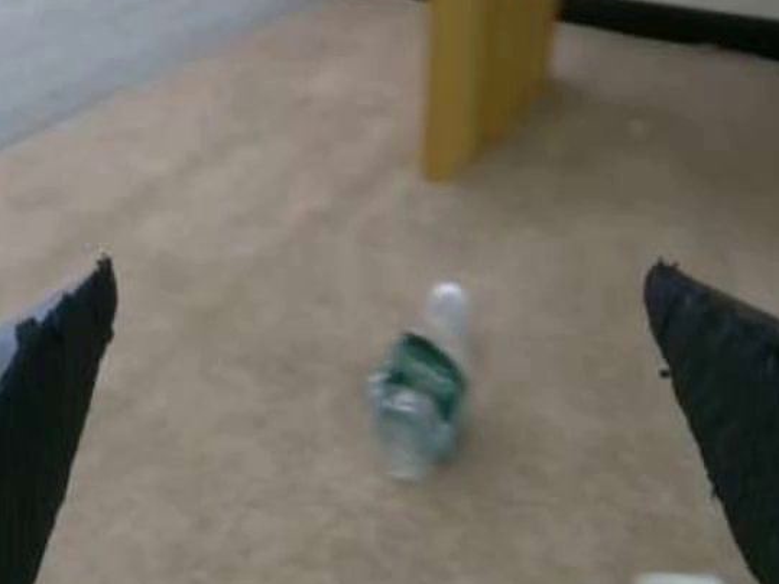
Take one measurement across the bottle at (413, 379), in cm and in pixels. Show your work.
Real size ~ 7.4 cm
Edge pixels: (370, 377), (467, 383)
Size in the image = sqrt((467 - 370)**2 + (383 - 377)**2) = 97 px
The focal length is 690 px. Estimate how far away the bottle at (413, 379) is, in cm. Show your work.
Distance = focal length * real size / size in the image = 690 * 7.4 / 97 = 52.6 cm
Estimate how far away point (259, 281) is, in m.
0.718
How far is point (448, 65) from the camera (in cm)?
81.9
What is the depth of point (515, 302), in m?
0.669
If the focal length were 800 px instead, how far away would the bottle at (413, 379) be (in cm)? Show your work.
Distance = focal length * real size / size in the image = 800 * 7.4 / 97 = 61.0 cm
